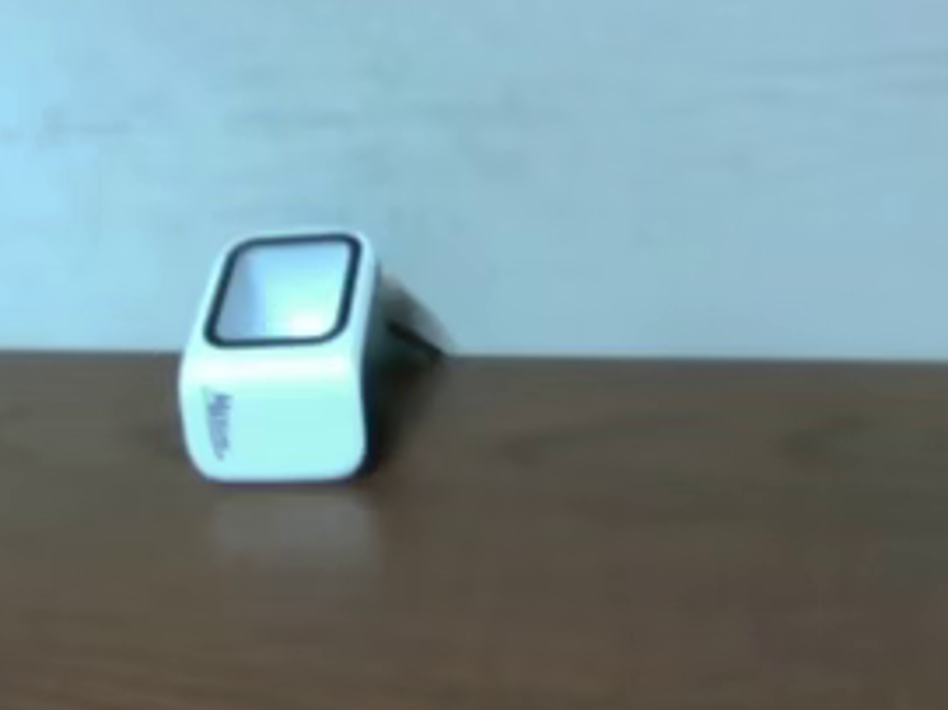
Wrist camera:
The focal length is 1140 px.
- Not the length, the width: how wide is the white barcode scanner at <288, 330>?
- 90 mm
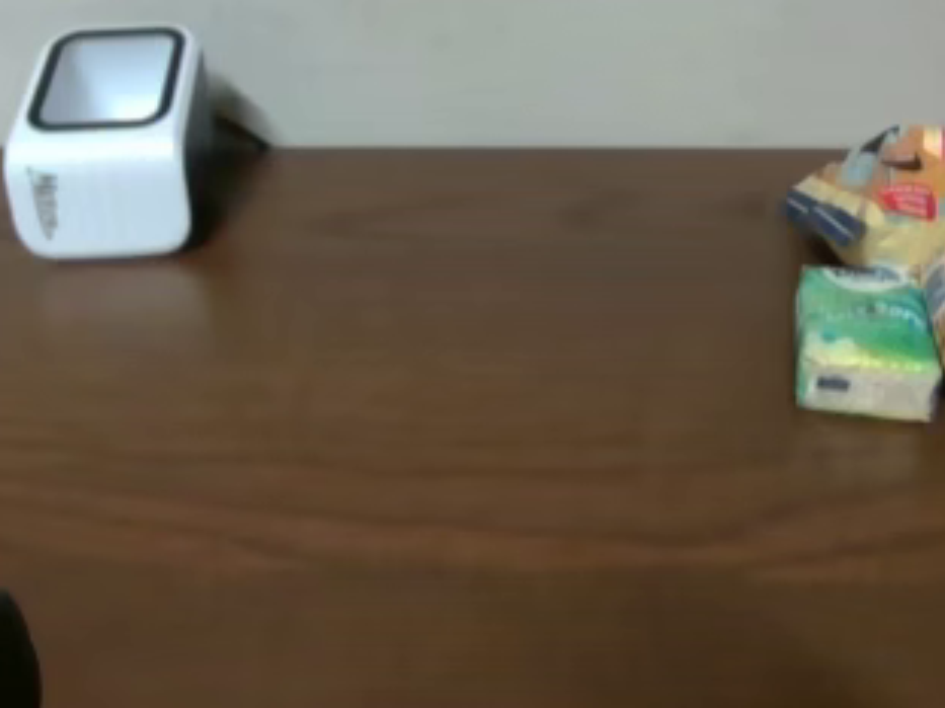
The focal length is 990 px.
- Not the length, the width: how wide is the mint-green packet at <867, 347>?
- 52 mm
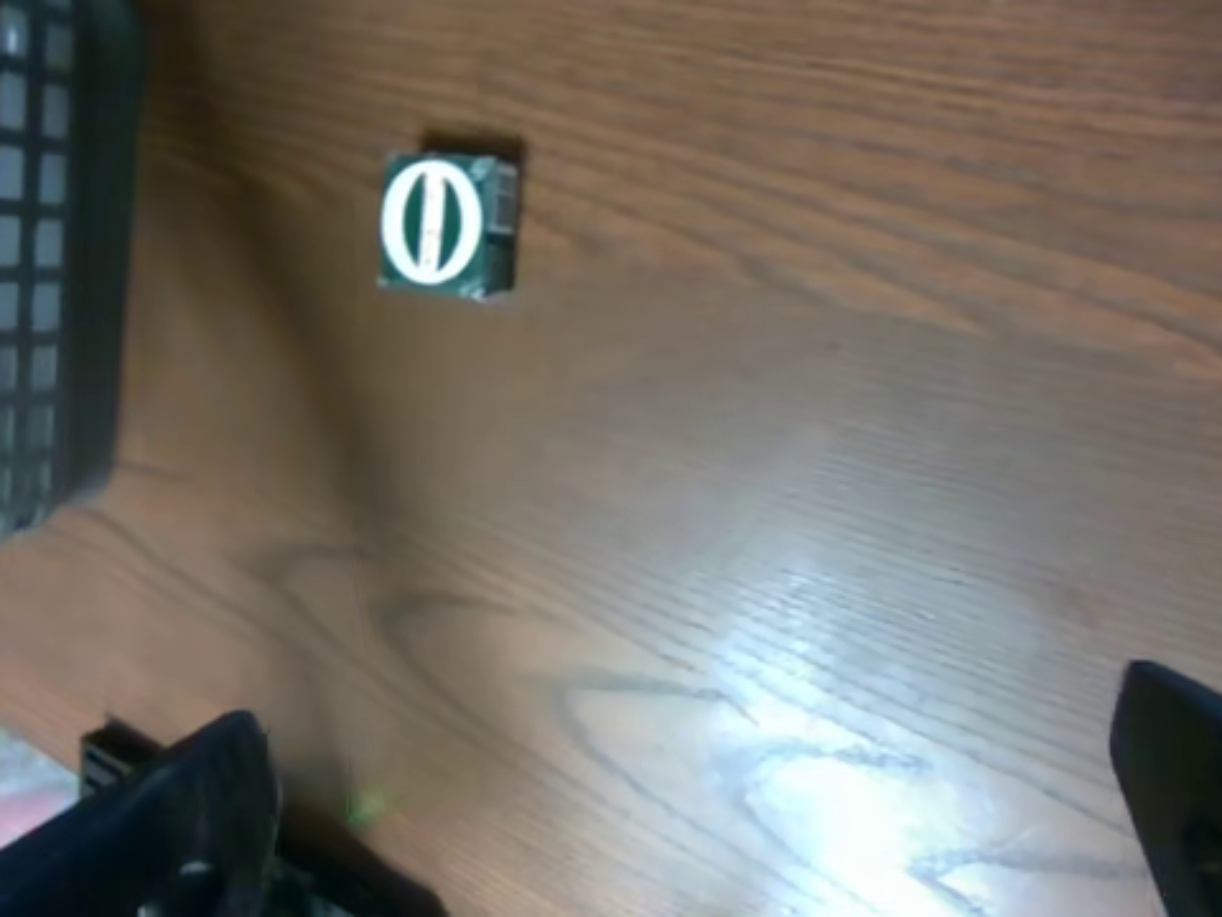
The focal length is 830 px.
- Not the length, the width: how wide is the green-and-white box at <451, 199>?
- 67 mm
